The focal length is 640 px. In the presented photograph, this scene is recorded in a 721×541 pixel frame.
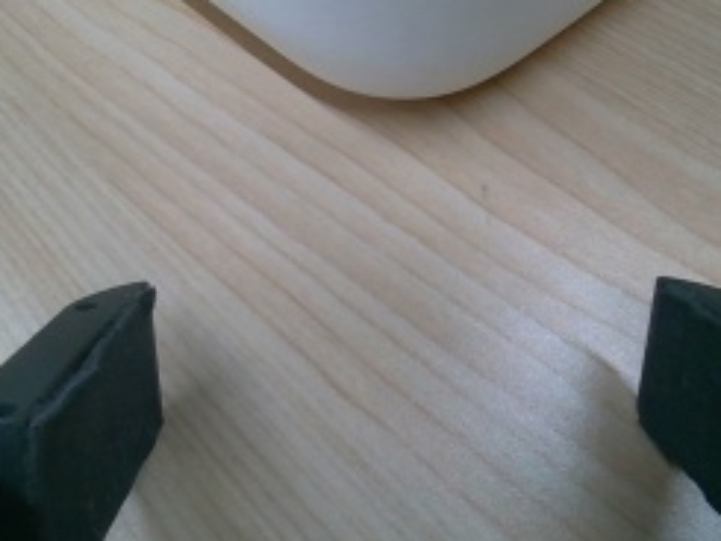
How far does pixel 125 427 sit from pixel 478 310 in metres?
0.06

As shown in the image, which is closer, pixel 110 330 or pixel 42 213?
pixel 110 330

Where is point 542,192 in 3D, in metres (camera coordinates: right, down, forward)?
(0.036, -0.015, 0.127)

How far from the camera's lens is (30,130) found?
0.435 ft

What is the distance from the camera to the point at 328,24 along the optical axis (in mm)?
120

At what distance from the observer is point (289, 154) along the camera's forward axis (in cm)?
13.1

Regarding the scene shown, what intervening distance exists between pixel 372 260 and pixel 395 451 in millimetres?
35

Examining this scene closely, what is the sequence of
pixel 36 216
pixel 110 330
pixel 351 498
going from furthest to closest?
pixel 36 216 > pixel 351 498 > pixel 110 330

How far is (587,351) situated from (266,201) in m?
0.07

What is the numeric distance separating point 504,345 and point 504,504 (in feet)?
0.09

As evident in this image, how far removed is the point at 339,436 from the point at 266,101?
7.4 cm

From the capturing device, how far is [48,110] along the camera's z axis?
0.14m

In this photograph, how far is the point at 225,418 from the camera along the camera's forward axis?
104 millimetres

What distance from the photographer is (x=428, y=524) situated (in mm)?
97

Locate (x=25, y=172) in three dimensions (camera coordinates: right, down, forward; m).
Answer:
(-0.068, -0.020, 0.127)

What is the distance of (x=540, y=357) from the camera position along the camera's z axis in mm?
111

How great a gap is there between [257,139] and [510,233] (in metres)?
0.06

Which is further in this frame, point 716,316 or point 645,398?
point 645,398

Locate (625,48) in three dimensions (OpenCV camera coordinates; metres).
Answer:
(0.061, -0.051, 0.147)

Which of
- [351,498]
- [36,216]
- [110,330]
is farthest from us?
[36,216]

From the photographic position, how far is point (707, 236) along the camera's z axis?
123 millimetres

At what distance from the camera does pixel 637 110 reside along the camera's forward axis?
0.14 m
